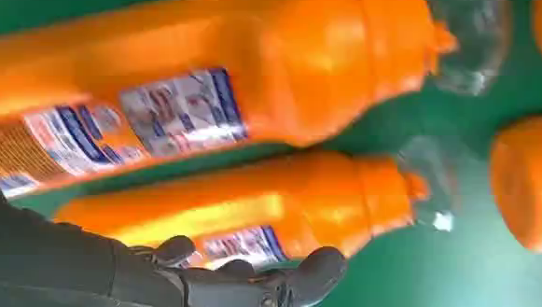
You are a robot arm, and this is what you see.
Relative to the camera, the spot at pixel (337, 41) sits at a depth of 6.7 inches.
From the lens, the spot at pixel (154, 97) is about 7.1 inches away.
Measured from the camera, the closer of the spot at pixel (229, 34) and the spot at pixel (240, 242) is the spot at pixel (229, 34).
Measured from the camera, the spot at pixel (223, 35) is 6.7 inches away.
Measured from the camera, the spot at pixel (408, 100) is 10.0 inches away.
